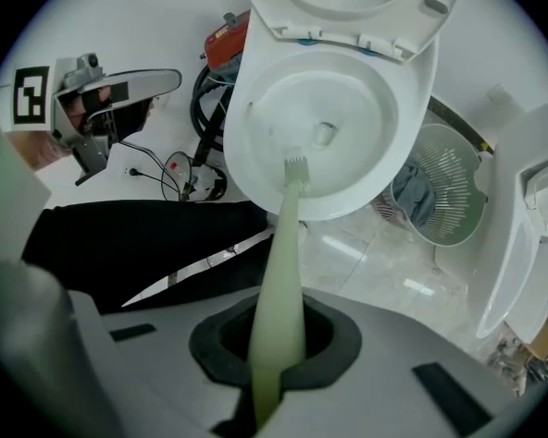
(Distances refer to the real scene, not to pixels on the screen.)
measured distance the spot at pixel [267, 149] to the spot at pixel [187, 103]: 60.0 cm
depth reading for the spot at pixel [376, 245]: 53.3 cm
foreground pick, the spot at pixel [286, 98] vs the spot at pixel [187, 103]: The spot at pixel [286, 98]
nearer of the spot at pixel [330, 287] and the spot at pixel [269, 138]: The spot at pixel [269, 138]
